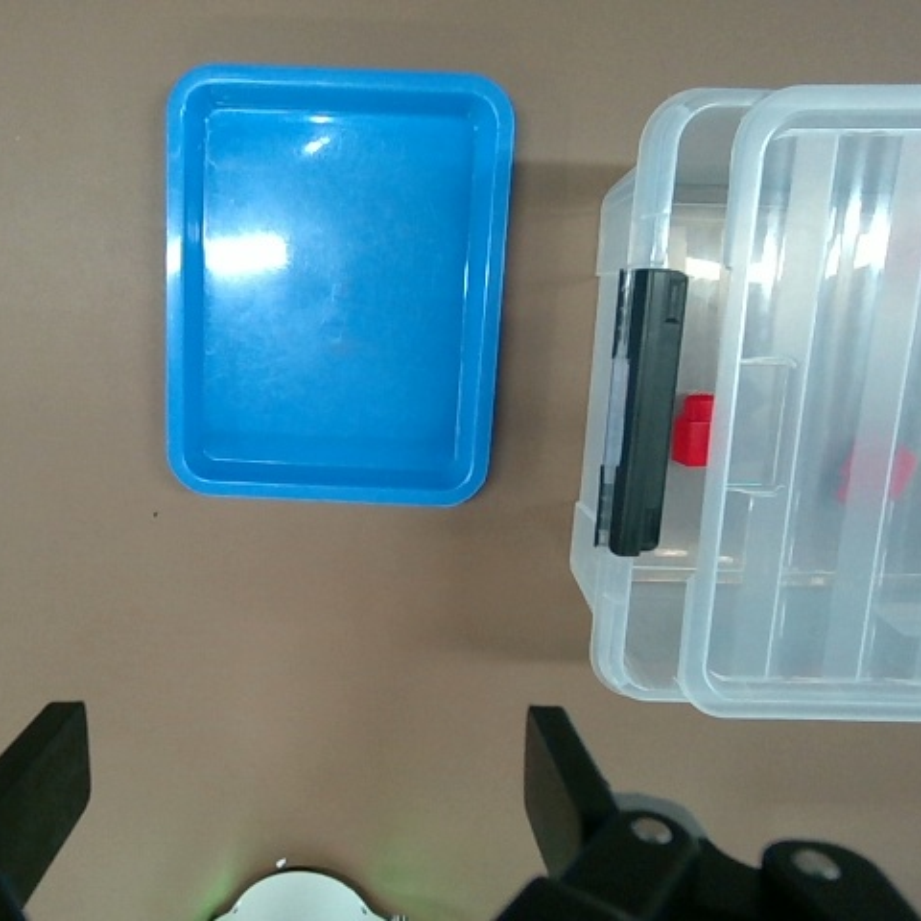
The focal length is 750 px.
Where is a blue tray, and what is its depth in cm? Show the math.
Pixel: (340, 196)
Endpoints: (326, 498), (343, 72)
Span in the image = sqrt((343 - 326)**2 + (498 - 72)**2) = 426 px
Real span ~ 32.5 cm
Depth = focal length * real span / span in the image = 750 * 32.5 / 426 = 57.2 cm
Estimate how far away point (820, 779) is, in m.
0.695
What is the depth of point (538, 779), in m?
0.141
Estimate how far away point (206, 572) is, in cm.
66.0
